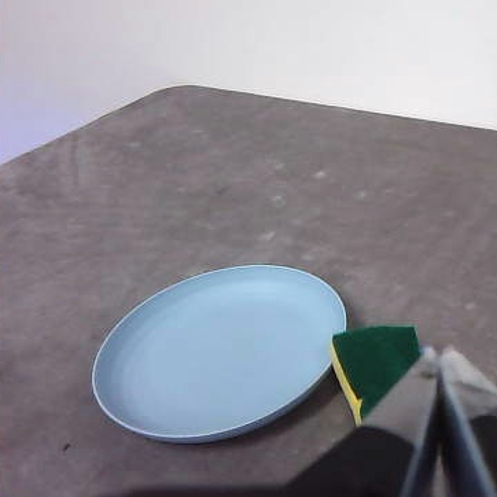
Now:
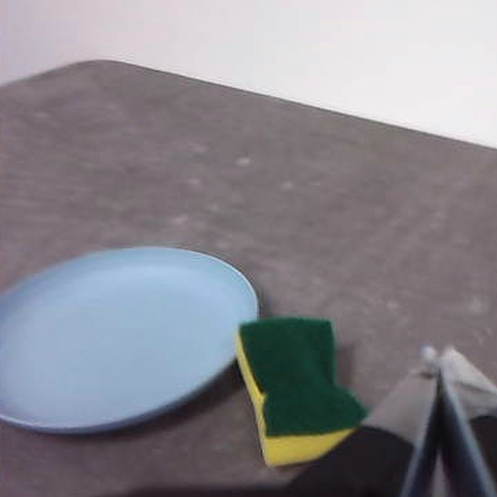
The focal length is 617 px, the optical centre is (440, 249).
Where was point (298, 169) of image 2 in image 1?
[371, 178]
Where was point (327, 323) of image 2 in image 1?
[411, 329]
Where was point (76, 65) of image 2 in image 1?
[159, 92]
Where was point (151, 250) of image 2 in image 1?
[246, 268]
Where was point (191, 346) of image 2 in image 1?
[290, 356]
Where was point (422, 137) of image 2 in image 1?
[486, 135]
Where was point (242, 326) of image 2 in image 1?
[335, 336]
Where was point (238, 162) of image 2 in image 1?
[315, 175]
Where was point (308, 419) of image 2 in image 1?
hidden
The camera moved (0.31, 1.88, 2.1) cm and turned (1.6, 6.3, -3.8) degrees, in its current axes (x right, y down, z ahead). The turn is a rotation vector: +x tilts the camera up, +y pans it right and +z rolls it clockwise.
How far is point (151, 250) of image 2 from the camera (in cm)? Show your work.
Match in image 1: (246, 268)
Lens distortion: small
Without the rotation = (246, 268) rotated by (-1.6, -6.3, 3.8) degrees = (167, 271)
Parallax in y = 271 − 250 = 21 px
Pixels from centre = 271 − 249 = 22 px
Depth = (focal length × move down − pixels from centre × move ahead) / parallax = (617 × 1.88 − 22 × 2.1) / 21 = (1159.96 − 46.2) / 21 = 1113.76 / 21 = 53.0 cm
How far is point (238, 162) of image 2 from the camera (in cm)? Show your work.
Match in image 1: (315, 175)
Lens distortion: small
Without the rotation = (315, 175) rotated by (-1.6, -6.3, 3.8) degrees = (248, 180)
Parallax in y = 180 − 162 = 18 px
Pixels from centre = 180 − 249 = -69 px
Depth = (focal length × move down − pixels from centre × move ahead) / parallax = (617 × 1.88 − (-69) × 2.1) / 18 = (1159.96 − (-144.9)) / 18 = 1304.86 / 18 = 72.5 cm
